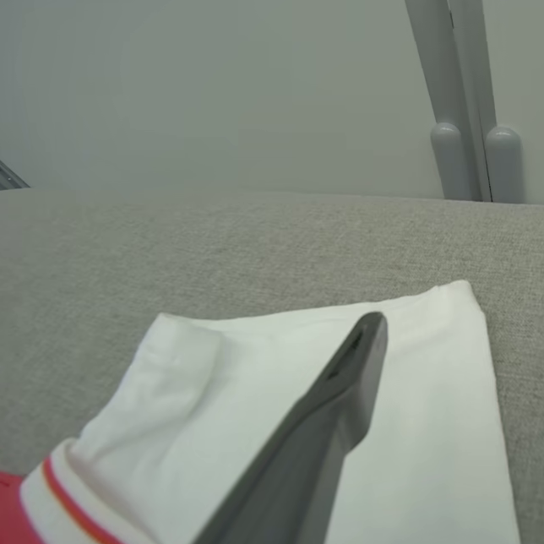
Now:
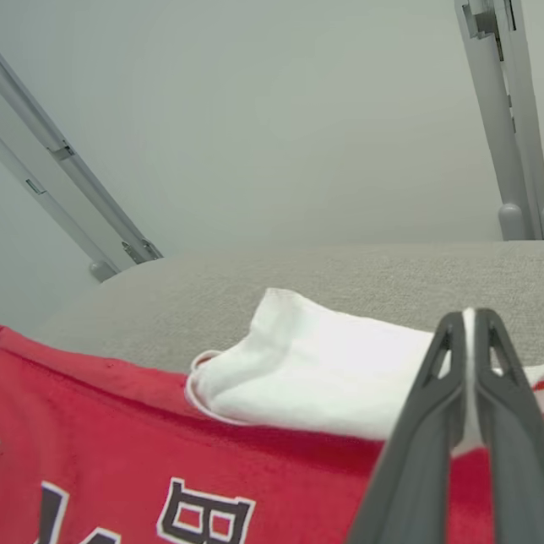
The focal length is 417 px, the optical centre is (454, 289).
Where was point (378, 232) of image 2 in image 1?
[276, 150]
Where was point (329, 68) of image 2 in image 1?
out of view
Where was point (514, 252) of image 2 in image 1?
[430, 243]
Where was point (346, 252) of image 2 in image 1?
[176, 214]
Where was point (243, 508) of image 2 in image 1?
out of view
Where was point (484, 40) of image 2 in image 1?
out of view
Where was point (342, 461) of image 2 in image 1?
out of view
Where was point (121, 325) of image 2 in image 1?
out of view
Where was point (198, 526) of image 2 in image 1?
out of view
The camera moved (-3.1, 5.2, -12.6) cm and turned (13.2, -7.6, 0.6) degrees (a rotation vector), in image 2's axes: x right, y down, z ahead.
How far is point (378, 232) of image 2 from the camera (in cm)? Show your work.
In image 1: (276, 150)
Lens distortion: small
Corrected for the turn = (276, 150) rotated by (-13.2, 7.6, -0.6) degrees = (344, 256)
Parallax in x = 344 - 378 = -34 px
Pixels from centre = 344 - 454 = -110 px
Depth = (focal length * move right - pixels from centre * move ahead) / parallax = (417 * (-3.1) - (-110) * (-12.6)) / (-34) = (-1292.7 - 1386) / (-34) = -2678.7 / (-34) = 78.8 cm
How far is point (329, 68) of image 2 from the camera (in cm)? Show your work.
In image 1: out of view, so can't triangulate
Estimated depth ≈ 59.4 cm
